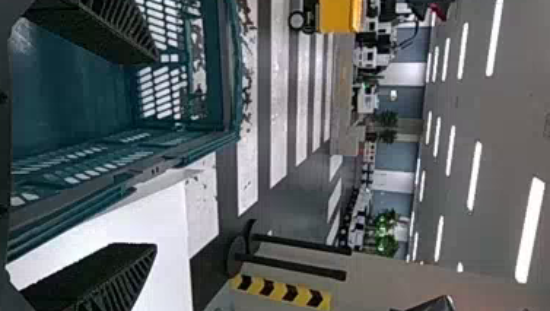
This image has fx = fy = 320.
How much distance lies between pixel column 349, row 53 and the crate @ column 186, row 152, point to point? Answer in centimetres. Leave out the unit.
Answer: 742.1
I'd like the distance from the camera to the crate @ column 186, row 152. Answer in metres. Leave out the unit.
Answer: 0.302
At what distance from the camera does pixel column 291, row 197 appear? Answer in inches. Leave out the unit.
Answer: 157.6
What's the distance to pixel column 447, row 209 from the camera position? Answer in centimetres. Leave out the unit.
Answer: 751.2
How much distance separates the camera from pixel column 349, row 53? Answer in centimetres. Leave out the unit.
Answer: 712.8
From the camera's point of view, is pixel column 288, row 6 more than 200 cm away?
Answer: Yes
